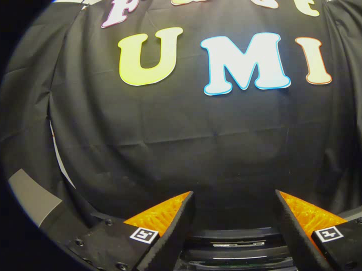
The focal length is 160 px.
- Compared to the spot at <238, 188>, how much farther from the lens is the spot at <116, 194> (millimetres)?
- 128 millimetres
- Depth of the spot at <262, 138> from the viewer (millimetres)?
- 587 millimetres
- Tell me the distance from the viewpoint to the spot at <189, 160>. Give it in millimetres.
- 660 millimetres
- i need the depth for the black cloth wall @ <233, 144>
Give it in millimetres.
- 614 millimetres
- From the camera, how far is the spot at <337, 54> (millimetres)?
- 438 millimetres
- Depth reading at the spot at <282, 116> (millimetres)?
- 558 millimetres
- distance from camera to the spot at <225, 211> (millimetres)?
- 679 millimetres
